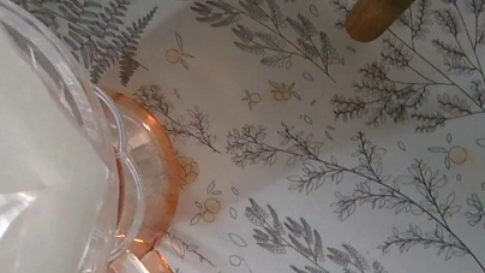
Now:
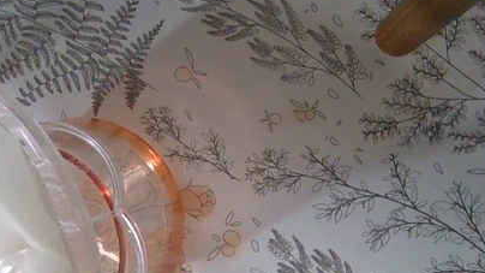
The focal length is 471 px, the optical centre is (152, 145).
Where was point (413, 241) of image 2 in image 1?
[377, 211]
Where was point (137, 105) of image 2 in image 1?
[130, 83]
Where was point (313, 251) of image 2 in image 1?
[286, 219]
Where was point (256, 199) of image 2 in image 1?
[235, 170]
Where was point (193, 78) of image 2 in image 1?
[182, 60]
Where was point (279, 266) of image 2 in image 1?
[254, 232]
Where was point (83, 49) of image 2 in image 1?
[83, 32]
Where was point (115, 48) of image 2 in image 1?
[112, 31]
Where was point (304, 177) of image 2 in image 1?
[279, 151]
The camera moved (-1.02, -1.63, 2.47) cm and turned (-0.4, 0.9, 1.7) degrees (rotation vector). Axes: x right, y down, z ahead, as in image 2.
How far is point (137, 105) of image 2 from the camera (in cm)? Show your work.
Same point in image 1: (130, 83)
Lens distortion: small
Corrected for the turn = (130, 83) rotated by (0.4, -0.9, -1.7) degrees = (121, 80)
Disparity in y = 80 - 105 = -25 px
Pixels from centre = 80 - 145 = -65 px
Depth = (focal length * move down - pixels from centre * move ahead) / disparity = (471 * (-1.63) - (-65) * 2.47) / (-25) = (-767.73 - (-160.55)) / (-25) = -607.18 / (-25) = 24.3 cm
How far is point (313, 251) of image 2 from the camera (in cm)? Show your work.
Same point in image 1: (286, 219)
Lens distortion: small
Corrected for the turn = (286, 219) rotated by (0.4, -0.9, -1.7) degrees = (280, 211)
Disparity in y = 211 - 251 = -40 px
Pixels from centre = 211 - 145 = 66 px
Depth = (focal length * move down - pixels from centre * move ahead) / disparity = (471 * (-1.63) - 66 * 2.47) / (-40) = (-767.73 - 163.02) / (-40) = -930.75 / (-40) = 23.3 cm
